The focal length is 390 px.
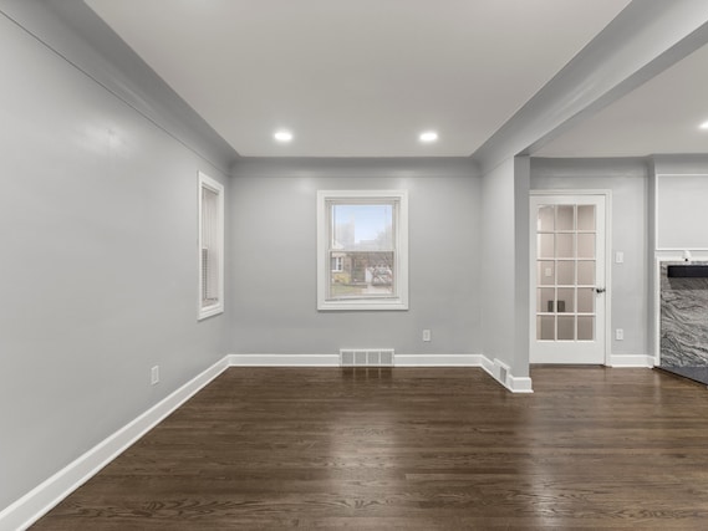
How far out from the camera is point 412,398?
11.9ft

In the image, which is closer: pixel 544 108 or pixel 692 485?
pixel 692 485

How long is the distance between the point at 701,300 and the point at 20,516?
634 centimetres

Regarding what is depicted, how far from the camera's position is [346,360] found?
4773 mm

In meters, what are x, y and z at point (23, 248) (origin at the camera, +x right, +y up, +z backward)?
(-1.53, 0.08, -1.82)

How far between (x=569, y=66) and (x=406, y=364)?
346cm

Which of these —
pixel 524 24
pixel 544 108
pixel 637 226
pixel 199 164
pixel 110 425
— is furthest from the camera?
pixel 637 226

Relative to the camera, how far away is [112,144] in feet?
8.22

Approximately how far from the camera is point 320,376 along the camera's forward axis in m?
4.38

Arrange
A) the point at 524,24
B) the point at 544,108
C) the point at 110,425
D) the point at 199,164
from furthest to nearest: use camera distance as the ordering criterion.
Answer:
the point at 199,164 → the point at 544,108 → the point at 110,425 → the point at 524,24

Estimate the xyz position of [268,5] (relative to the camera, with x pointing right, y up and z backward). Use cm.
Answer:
(-41, 124, -189)

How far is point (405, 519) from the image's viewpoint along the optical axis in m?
1.94

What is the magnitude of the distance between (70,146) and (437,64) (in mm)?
2156

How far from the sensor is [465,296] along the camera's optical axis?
4.83m

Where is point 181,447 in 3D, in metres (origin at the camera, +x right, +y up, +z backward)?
(-1.17, -1.23, -2.68)

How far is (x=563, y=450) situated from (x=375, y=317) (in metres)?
2.55

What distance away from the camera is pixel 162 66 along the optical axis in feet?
8.15

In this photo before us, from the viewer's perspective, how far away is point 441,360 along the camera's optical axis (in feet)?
15.8

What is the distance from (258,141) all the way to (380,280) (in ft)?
7.15

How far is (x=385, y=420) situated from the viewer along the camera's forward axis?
3109mm

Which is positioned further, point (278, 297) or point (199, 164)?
point (278, 297)

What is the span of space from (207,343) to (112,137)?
7.43 feet

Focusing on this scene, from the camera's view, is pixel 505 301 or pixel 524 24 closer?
pixel 524 24
